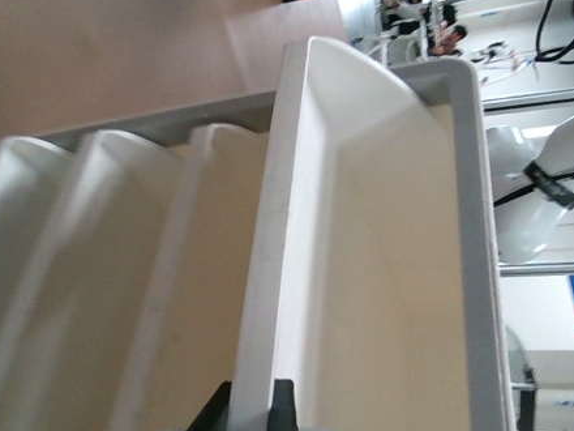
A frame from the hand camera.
What's the distance from my viewpoint to the surface at (474,306)? Reply in plain English.

Looking through the camera, the surface at (474,306) is about 178 mm away.

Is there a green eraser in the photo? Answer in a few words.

No, none is visible

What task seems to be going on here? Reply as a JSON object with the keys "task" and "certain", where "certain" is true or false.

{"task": "gripping or moving part of a pale plastic container with compartments", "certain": false}

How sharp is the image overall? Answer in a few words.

Somewhat soft and grainy

I'd like to know the distance between the spot seen at (385,332) and the surface at (198,242). Reply in plain English.

The distance separating the spot seen at (385,332) and the surface at (198,242) is roughly 95 mm.

How far does the spot seen at (385,332) lie from the point of view of this shot? Reply in plain English.

The estimated depth of the spot seen at (385,332) from the camera is 233 mm.

Which one is farther, camera-wise: the surface at (266,243) or the surface at (343,341)? Reply in plain English.

Comparing the surface at (343,341) and the surface at (266,243), the more distant object is the surface at (343,341).

